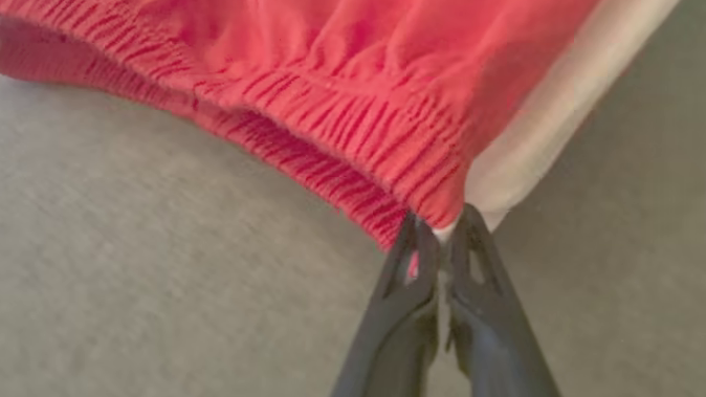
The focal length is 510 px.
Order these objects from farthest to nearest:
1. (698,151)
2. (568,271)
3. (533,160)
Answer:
(698,151)
(568,271)
(533,160)

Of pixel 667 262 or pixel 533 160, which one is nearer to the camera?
pixel 533 160

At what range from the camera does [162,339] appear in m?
0.144

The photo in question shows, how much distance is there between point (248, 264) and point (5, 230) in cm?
7.3

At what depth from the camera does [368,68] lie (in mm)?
151

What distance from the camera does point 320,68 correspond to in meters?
0.158

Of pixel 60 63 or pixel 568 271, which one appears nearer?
pixel 568 271

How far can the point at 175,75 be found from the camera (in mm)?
170

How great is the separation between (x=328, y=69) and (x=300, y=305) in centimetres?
6.9

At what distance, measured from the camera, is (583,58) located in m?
0.135

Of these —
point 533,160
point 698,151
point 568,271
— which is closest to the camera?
point 533,160

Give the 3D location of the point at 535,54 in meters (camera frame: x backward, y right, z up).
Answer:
(-0.132, 0.050, 0.039)

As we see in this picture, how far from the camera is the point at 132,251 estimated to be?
0.159 m

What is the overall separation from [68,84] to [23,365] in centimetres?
10.3

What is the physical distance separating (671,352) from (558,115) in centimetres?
8.1

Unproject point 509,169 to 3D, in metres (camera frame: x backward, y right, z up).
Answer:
(-0.126, 0.040, 0.007)

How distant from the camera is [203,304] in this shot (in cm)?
14.9

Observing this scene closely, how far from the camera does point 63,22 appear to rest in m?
0.176

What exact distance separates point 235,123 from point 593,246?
123mm

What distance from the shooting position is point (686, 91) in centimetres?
19.4

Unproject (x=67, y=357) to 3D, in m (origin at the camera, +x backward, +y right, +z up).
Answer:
(-0.143, -0.071, -0.040)

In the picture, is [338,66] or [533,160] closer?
[533,160]
